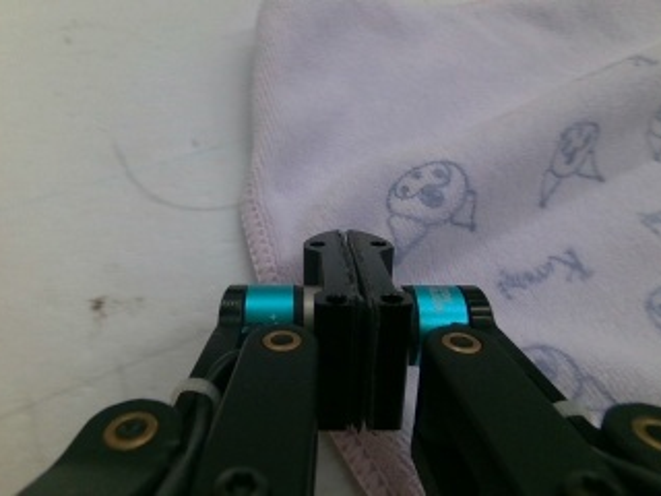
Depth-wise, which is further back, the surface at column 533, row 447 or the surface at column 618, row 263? Given the surface at column 533, row 447 and the surface at column 618, row 263, the farther one from the lens is the surface at column 618, row 263.
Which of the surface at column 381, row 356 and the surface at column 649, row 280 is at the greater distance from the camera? As for the surface at column 381, row 356 and the surface at column 649, row 280, the farther away is the surface at column 649, row 280.
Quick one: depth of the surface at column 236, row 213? The estimated depth of the surface at column 236, row 213 from the camera is 0.12 meters.
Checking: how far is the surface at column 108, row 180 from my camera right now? The image puts the surface at column 108, row 180 at a depth of 0.13 meters.
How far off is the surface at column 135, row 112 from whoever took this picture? Relative to the camera, the surface at column 135, row 112 sits at a depth of 0.14 meters.
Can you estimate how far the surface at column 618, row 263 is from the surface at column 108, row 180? distance from the surface at column 108, row 180 to the surface at column 618, row 263 is roughly 0.14 meters
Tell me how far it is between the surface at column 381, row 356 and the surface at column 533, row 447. The real-world distance between the surface at column 381, row 356 and the surface at column 533, row 447 is approximately 0.03 meters.
